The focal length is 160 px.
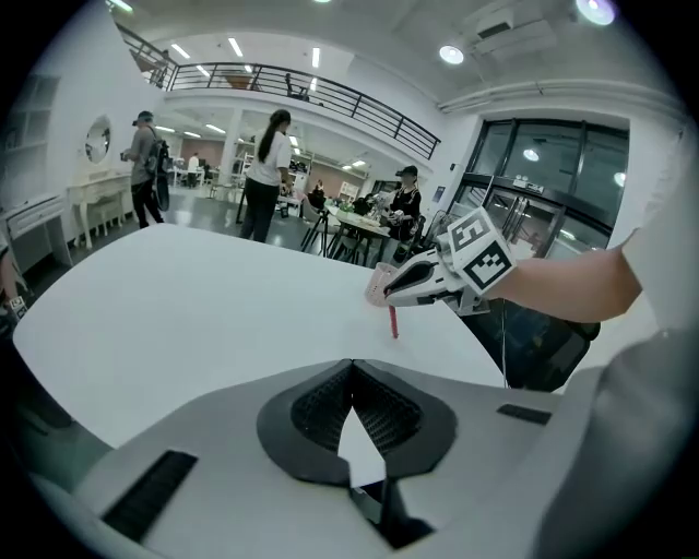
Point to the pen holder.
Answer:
(380, 286)

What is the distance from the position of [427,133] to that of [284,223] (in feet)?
15.90

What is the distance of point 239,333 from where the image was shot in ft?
0.77

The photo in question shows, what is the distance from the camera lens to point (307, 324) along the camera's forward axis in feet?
1.02

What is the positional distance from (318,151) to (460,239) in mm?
6975

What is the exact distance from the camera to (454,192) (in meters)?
3.67

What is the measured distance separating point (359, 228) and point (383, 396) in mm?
1713

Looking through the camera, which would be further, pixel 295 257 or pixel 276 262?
pixel 295 257

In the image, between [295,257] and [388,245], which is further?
[388,245]

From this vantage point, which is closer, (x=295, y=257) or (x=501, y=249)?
(x=501, y=249)

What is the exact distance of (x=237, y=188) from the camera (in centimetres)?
353.0

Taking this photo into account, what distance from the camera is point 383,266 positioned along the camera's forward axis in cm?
47.2

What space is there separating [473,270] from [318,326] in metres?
0.28

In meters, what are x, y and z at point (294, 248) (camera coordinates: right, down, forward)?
(-0.866, -0.444, 2.460)

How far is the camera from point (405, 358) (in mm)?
318

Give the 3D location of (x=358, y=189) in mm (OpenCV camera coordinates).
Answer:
(329, -3436, 6015)

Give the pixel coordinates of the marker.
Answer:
(393, 321)

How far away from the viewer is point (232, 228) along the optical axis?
7.635 ft

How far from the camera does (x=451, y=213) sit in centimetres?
371.0
